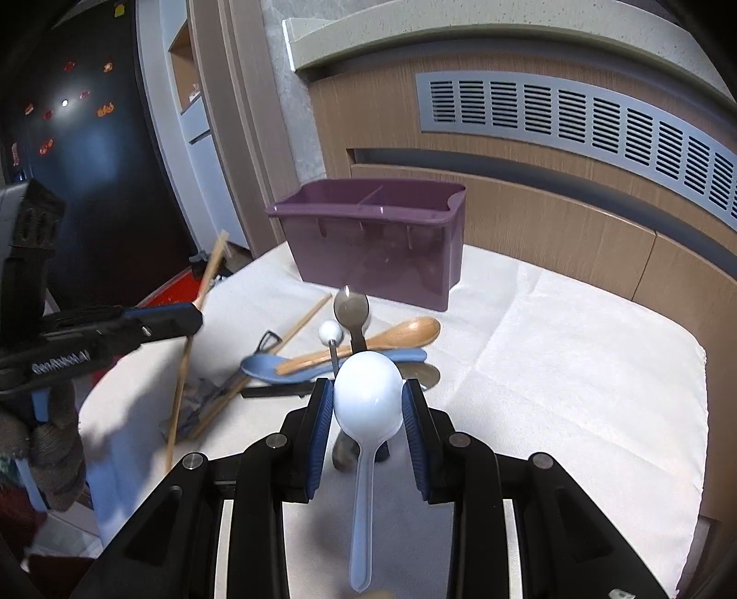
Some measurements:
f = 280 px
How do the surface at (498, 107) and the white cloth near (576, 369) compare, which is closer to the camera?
white cloth near (576, 369)
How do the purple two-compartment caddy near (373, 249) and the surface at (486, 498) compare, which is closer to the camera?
surface at (486, 498)
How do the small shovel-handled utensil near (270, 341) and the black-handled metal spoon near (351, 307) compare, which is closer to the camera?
black-handled metal spoon
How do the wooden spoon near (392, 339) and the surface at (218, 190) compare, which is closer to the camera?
wooden spoon near (392, 339)
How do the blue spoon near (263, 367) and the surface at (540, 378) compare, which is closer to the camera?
surface at (540, 378)
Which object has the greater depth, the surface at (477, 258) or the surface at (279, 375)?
surface at (477, 258)
